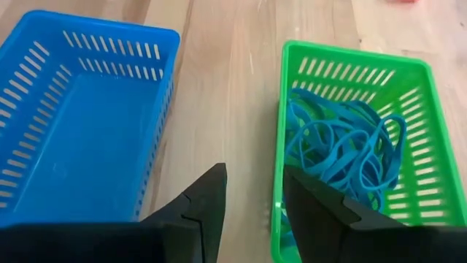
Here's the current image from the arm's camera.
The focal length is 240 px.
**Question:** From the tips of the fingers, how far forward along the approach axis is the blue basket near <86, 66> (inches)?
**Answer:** 4.6 in

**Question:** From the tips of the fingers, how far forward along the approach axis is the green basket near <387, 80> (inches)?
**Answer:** 3.9 in

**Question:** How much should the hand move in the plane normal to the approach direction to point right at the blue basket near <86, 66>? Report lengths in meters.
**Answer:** left 0.141 m; up 0.037 m

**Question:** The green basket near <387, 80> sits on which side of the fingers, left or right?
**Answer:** right

